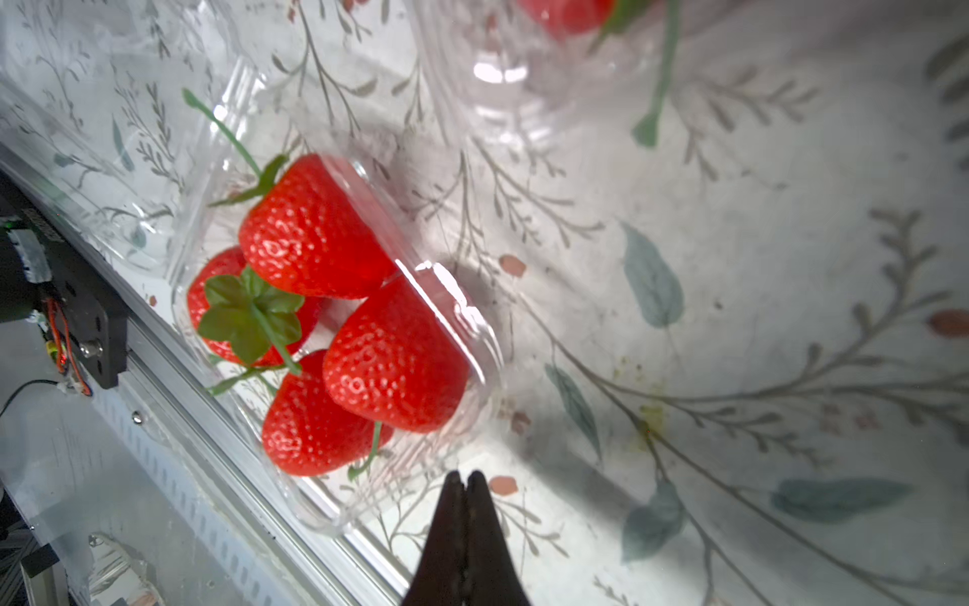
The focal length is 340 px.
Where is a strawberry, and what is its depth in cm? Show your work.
Pixel: (314, 436)
Opposite edges: (282, 382), (339, 467)
Size in the image = sqrt((339 - 282)**2 + (467 - 382)**2) = 102 px
True size ~ 3.3 cm
Distance = focal length * true size / size in the image = 340 * 3.3 / 102 = 11.0 cm
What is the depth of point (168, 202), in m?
0.17
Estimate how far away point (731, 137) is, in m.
0.07
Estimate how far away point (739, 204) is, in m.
0.07
